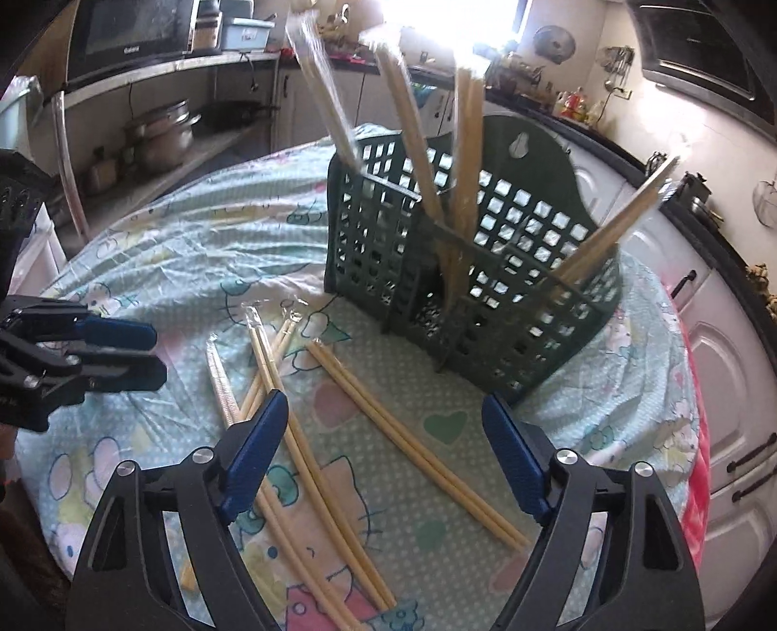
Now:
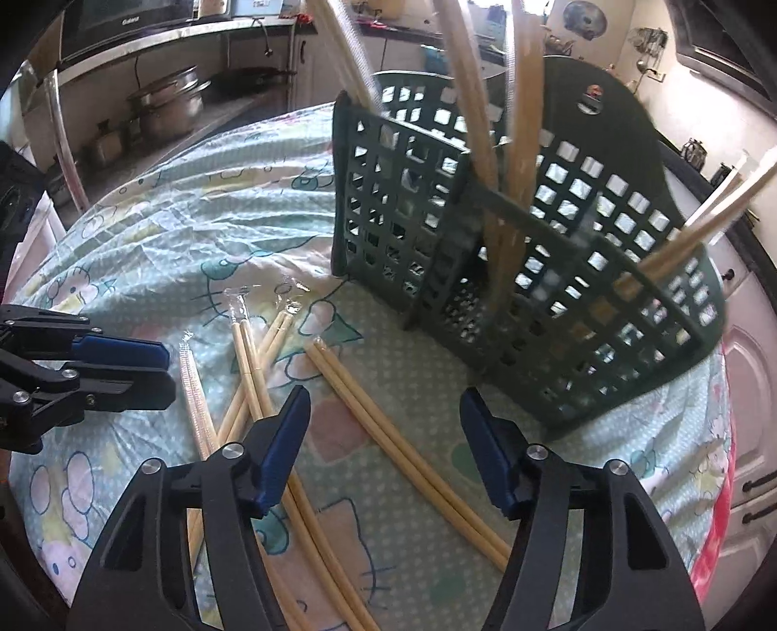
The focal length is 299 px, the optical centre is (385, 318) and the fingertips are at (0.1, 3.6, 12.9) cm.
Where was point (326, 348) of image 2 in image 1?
[323, 346]
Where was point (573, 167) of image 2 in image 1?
[508, 198]
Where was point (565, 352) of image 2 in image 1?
[504, 339]
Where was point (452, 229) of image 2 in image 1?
[414, 252]
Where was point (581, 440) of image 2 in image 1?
[535, 414]
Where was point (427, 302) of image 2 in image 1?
[398, 309]
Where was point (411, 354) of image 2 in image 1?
[388, 350]
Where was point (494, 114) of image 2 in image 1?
[446, 162]
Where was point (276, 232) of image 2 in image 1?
[277, 259]
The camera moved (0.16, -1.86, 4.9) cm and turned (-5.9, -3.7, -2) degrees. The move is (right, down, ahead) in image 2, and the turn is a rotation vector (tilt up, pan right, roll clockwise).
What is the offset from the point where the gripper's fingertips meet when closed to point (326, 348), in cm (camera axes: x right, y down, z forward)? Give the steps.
Same point in image 1: (323, 346)
Lens distortion: small
With the camera's turn undone = (323, 346) rotated by (5.9, 3.7, 2) degrees = (343, 313)
Shift in y = 313 - 348 = -35 px
Pixels from centre = 313 - 318 = -5 px
Depth = (focal length * move down - pixels from centre * move ahead) / shift = (299 * (-1.86) - (-5) * 4.9) / (-35) = (-556.14 - (-24.5)) / (-35) = -531.64 / (-35) = 15.2 cm
Right of the camera = (x - centre x) * depth / focal length = (326 - 385) * 15.2 / 299 = -3.0 cm
Down from the camera = (y - centre y) * depth / focal length = (348 - 318) * 15.2 / 299 = 1.5 cm
From the fingertips = (right, down, depth) - fingertips = (-3.0, 1.5, 15.2) - (0.1, 3.6, 12.9) = (-3.1, -2.1, 2.3) cm
If I closed now, would that point be between the fingertips? no
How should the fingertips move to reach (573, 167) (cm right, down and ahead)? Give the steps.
Same point in image 1: (508, 198)
Lens distortion: too large to triangulate
Estimated depth: about 11.5 cm
Right of the camera: about 9.5 cm
Down from the camera: about -7.7 cm
From the fingertips = (right, down, depth) - fingertips = (9.5, -7.7, 11.5) - (0.1, 3.6, 12.9) = (9.4, -11.3, -1.4) cm
If I closed now, would that point be between the fingertips? no
